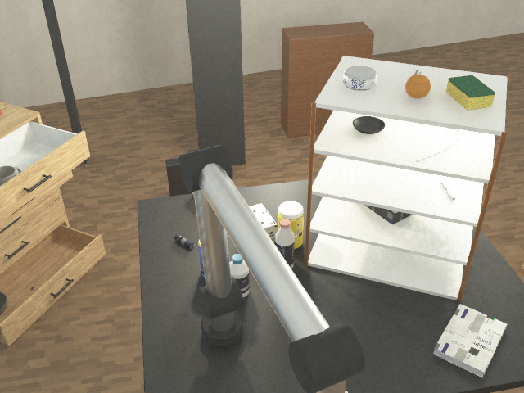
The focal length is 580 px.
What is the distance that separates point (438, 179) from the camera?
1615 millimetres

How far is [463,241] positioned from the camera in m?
1.602

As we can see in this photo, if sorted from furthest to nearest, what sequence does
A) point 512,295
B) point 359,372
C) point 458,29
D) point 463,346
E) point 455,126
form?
point 458,29, point 512,295, point 463,346, point 455,126, point 359,372

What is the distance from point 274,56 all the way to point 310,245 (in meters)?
3.144

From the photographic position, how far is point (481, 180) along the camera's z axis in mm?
1384

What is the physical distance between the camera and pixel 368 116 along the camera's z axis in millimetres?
1600

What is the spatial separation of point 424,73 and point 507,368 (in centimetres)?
79.1

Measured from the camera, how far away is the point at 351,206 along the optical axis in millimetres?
1738

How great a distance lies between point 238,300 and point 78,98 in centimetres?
334.2

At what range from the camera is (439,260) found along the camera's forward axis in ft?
5.693

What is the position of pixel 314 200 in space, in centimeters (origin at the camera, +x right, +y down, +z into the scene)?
(18.4, 1.3, 200.9)

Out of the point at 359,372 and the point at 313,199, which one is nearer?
the point at 359,372

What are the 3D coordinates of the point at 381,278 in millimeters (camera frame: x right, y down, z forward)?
(347, 239, 1676)

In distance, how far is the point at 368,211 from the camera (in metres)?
1.717

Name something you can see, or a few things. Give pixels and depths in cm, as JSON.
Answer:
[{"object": "bottle", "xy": [286, 241], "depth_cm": 165.6}, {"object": "bowl", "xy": [368, 124], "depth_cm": 159.4}]

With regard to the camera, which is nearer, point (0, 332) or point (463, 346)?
point (463, 346)

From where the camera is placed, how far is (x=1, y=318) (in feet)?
8.400

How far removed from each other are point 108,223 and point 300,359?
240.5 cm
